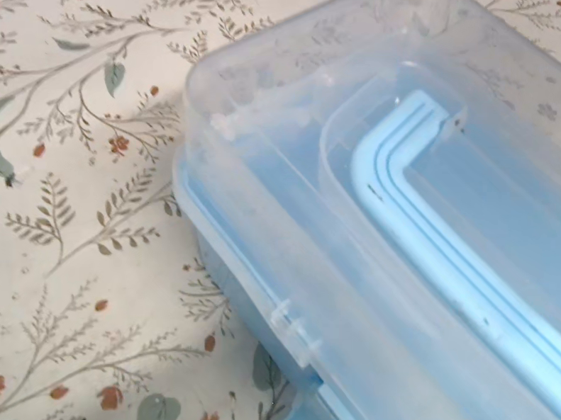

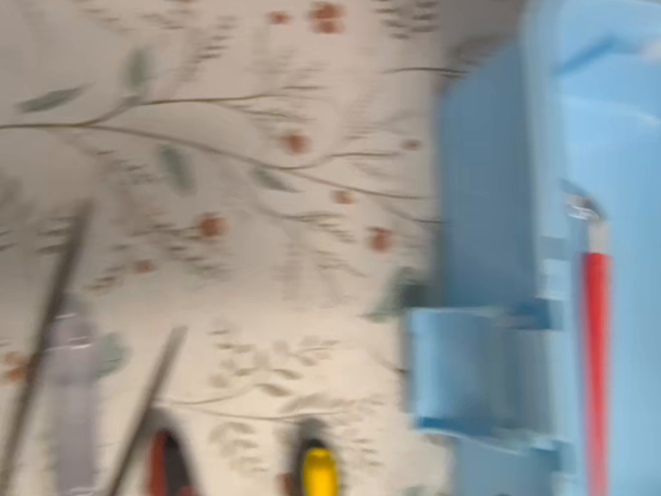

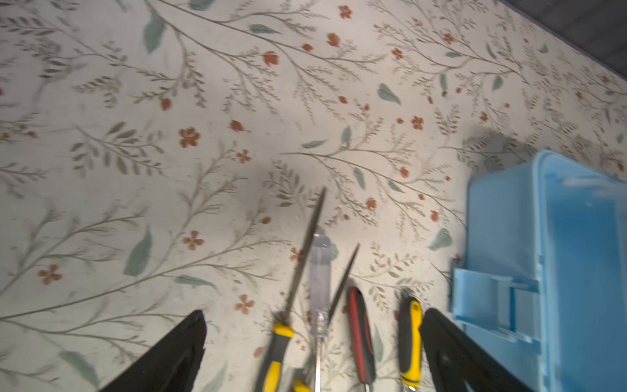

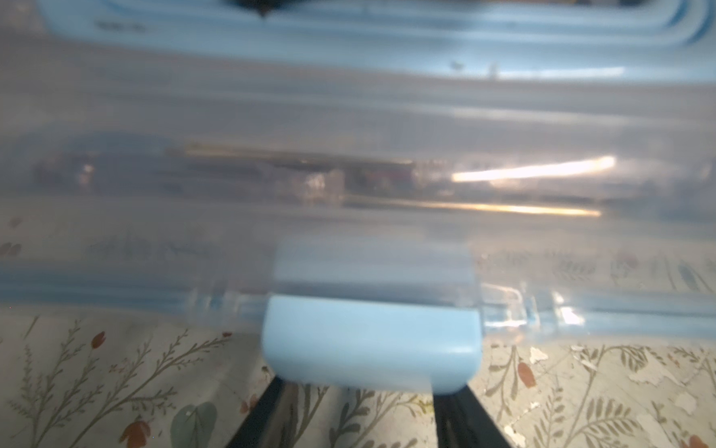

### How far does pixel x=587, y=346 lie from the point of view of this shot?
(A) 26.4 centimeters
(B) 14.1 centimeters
(B) 14.1 centimeters

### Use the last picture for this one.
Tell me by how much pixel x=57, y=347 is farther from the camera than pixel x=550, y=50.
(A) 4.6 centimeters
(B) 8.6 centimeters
(B) 8.6 centimeters

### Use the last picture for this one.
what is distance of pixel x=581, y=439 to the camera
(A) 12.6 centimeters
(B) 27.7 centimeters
(A) 12.6 centimeters

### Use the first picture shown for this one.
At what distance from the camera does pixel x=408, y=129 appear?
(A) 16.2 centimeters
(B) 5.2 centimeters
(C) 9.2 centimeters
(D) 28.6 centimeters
(A) 16.2 centimeters

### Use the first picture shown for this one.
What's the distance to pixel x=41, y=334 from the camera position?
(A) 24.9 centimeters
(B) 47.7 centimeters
(A) 24.9 centimeters

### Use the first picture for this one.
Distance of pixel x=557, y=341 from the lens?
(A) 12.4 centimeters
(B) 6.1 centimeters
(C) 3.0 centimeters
(A) 12.4 centimeters

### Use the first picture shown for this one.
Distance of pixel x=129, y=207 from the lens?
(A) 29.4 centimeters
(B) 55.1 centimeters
(A) 29.4 centimeters

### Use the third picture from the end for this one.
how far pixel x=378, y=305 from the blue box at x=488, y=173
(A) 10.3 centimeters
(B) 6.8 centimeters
(B) 6.8 centimeters

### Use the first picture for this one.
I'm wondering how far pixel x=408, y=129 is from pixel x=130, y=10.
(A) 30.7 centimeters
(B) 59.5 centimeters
(A) 30.7 centimeters

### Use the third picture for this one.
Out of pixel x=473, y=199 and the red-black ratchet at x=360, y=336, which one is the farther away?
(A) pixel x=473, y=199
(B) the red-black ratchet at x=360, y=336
(A) pixel x=473, y=199

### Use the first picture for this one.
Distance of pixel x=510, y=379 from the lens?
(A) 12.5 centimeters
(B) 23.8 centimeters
(A) 12.5 centimeters

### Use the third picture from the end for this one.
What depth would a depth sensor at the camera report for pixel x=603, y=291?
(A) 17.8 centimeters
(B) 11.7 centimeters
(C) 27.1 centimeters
(C) 27.1 centimeters

